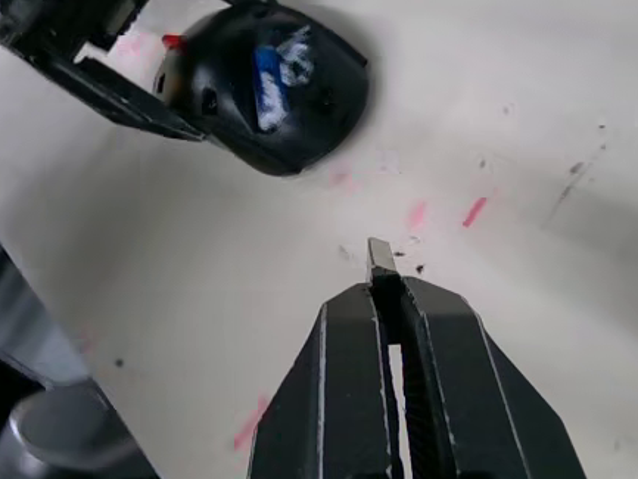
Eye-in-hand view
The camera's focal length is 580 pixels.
- quick check: the tiny black receiver seen at (382, 261) or the point at (299, 61) closer to cam?
- the tiny black receiver seen at (382, 261)
- How far does the point at (513, 406) lie from the point of view of this shot? (in cm) Roughly is fine. Say it as you would aloud.
- seven centimetres
- the point at (463, 366) or the point at (226, 27) nearer to camera
- the point at (463, 366)
- What distance separates the point at (463, 366) from the tiny black receiver seen at (382, 261)? (in cm) Roughly is fine. Say it as you would aloud.
- three centimetres
